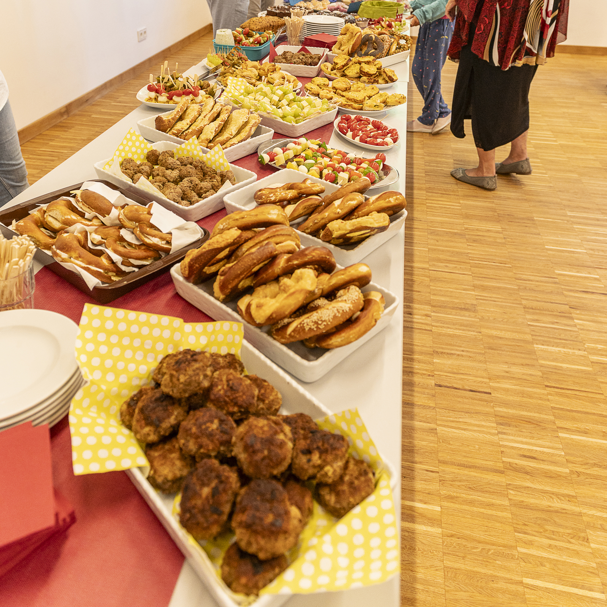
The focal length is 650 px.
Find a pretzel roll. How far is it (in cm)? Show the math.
Position in the image: (320, 317)
Edges: (276, 339), (361, 297)
Size in the image = √((361 - 276)² + (339 - 297)²) = 95 px
Real size ≈ 14.3 cm
Depth = focal length · real size / size in the image = 650 · 14.3 / 95 = 97.8 cm
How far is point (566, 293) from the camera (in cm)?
243.2
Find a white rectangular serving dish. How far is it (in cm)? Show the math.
Position in the image: (271, 347)
Edges: (178, 292), (358, 347)
Size in the image = √((358 - 178)² + (347 - 292)²) = 188 px
Real size ≈ 29.5 cm
Depth = focal length · real size / size in the image = 650 · 29.5 / 188 = 102.0 cm
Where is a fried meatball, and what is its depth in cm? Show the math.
Position in the image: (207, 498)
Edges: (197, 539), (218, 461)
Size in the image = √((218 - 197)² + (539 - 461)²) = 81 px
Real size ≈ 9.3 cm
Depth = focal length · real size / size in the image = 650 · 9.3 / 81 = 74.6 cm
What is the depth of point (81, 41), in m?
3.89
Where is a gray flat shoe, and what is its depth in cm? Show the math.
Position in the image: (475, 180)
Edges: (451, 173), (496, 186)
Size in the image = √((496 - 451)² + (186 - 173)²) = 47 px
Real size ≈ 23.4 cm
Depth = focal length · real size / size in the image = 650 · 23.4 / 47 = 323.6 cm
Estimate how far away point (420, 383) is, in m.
1.95
